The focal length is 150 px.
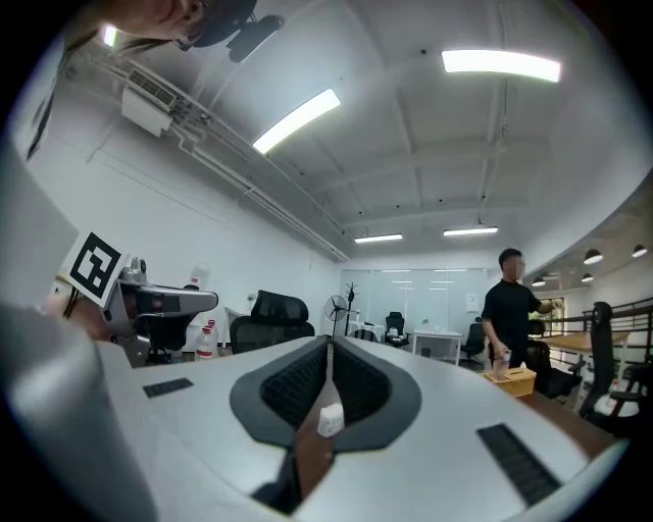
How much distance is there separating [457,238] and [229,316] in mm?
5784

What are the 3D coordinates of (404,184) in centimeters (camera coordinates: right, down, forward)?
(161.8, -172.2, 297.8)

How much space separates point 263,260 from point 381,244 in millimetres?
3574

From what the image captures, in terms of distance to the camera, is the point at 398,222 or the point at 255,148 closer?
the point at 255,148

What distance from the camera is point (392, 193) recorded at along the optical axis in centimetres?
332.8

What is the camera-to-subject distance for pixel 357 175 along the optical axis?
2785 mm

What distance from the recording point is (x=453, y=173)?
91.59 inches

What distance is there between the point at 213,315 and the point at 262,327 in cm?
224.7

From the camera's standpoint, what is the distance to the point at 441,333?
105.03 inches

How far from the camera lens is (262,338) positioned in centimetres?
67.9

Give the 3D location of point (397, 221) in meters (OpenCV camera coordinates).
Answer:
(1.883, -1.148, 4.078)

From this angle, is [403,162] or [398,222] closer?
[403,162]

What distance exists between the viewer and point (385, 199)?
3577 mm

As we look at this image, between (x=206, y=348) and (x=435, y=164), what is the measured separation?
183.40 inches

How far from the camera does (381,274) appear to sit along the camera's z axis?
4527mm

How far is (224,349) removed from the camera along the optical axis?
2137 millimetres

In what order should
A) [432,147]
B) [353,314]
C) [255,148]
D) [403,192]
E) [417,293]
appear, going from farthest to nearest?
[353,314], [417,293], [403,192], [432,147], [255,148]

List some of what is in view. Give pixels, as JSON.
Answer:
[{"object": "standing person", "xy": [509, 312]}, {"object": "container", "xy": [331, 420]}]
